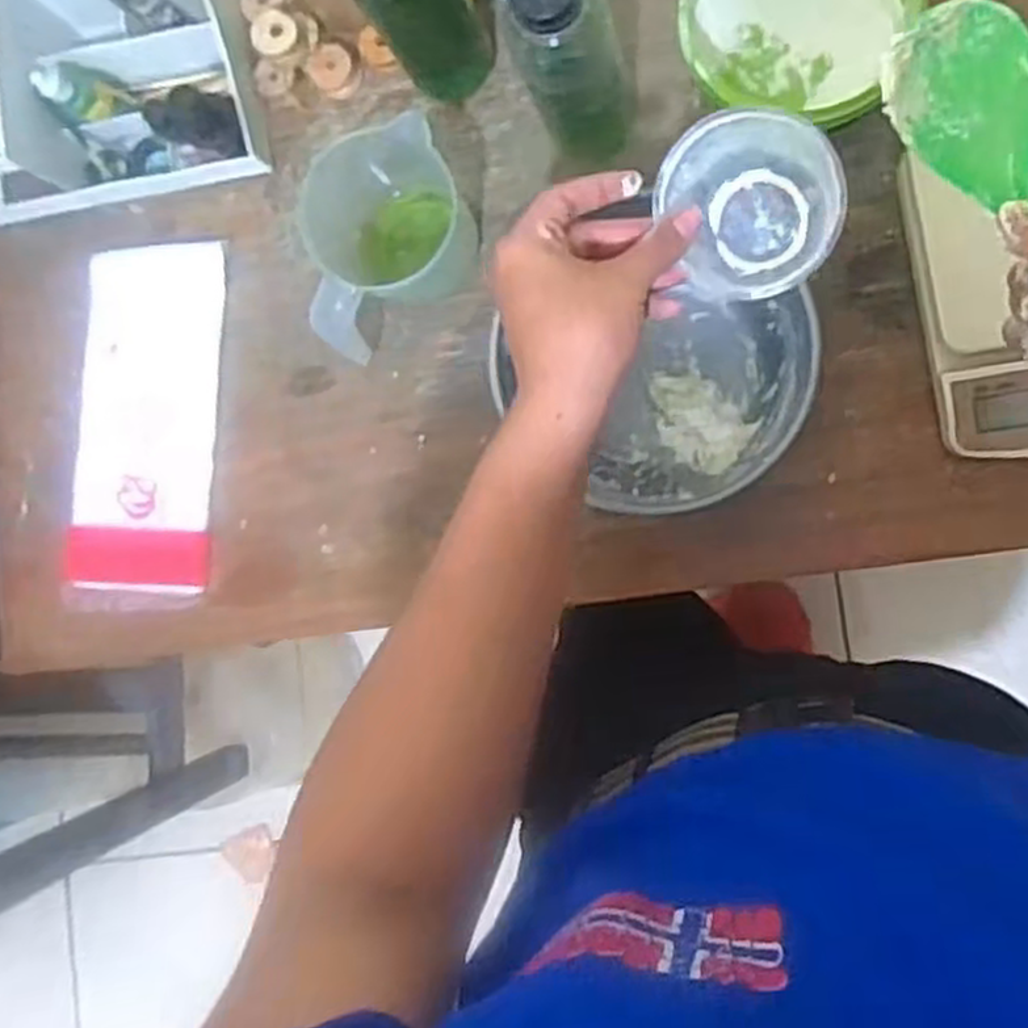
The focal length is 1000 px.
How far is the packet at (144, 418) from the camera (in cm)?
73.4
